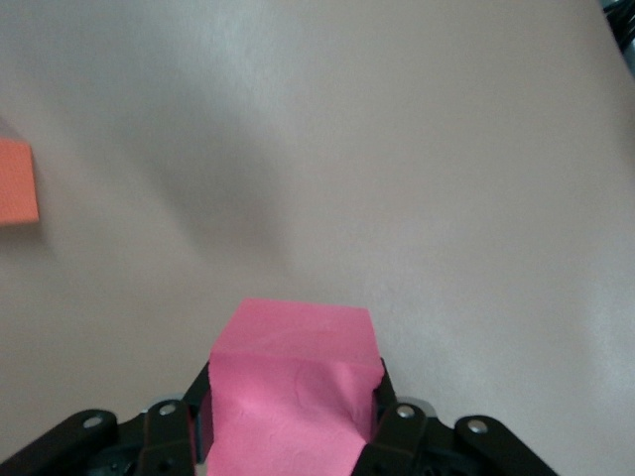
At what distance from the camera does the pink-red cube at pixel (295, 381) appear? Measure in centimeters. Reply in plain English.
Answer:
The pink-red cube at pixel (295, 381) sits 12.8 centimeters from the camera.
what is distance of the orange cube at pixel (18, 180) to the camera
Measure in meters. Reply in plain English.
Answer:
The orange cube at pixel (18, 180) is at a depth of 0.288 meters.
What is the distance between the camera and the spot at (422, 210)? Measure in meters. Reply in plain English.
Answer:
In camera coordinates, the spot at (422, 210) has a depth of 0.322 meters.
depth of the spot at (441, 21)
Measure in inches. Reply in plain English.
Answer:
Seen from the camera, the spot at (441, 21) lies at a depth of 11.8 inches.
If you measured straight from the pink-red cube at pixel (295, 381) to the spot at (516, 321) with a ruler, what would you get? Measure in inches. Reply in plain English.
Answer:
In the real scene, the pink-red cube at pixel (295, 381) and the spot at (516, 321) are separated by 11.1 inches, point to point.
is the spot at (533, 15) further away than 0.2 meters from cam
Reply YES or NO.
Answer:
YES
